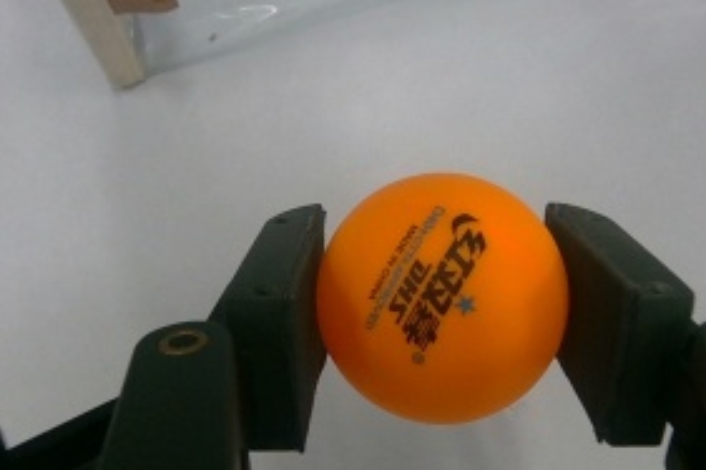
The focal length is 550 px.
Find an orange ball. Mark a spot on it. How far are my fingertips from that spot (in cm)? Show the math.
Where the fingertips would meet: pixel (439, 293), depth ≈ 11.2 cm
Orange ball: pixel (443, 277), depth ≈ 8.5 cm
Ahead = object depth - fingertip depth = 8.5 - 11.2 = -2.7 cm
Right of the fingertips ≈ -0.2 cm
Down from the fingertips ≈ -0.4 cm
Straight-line distance = √(ahead² + right² + down²) = √((-2.7)² + (-0.2)² + (-0.4)²) = 2.7 cm
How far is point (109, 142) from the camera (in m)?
0.173
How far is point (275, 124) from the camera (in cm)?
17.2
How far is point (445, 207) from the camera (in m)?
0.089
